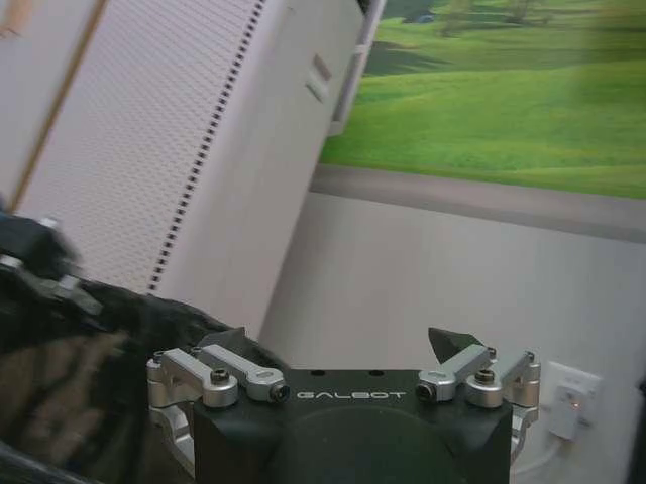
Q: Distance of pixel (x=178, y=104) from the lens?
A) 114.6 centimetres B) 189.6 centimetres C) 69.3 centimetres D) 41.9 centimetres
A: C) 69.3 centimetres
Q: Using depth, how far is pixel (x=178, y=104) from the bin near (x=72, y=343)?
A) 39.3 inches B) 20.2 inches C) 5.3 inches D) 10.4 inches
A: B) 20.2 inches
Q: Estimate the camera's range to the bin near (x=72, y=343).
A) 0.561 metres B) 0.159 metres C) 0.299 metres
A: C) 0.299 metres
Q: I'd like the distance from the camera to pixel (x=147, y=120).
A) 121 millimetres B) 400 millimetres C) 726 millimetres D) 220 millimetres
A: C) 726 millimetres
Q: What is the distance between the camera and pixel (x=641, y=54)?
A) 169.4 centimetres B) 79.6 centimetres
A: B) 79.6 centimetres
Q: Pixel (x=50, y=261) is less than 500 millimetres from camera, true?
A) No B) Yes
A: B) Yes
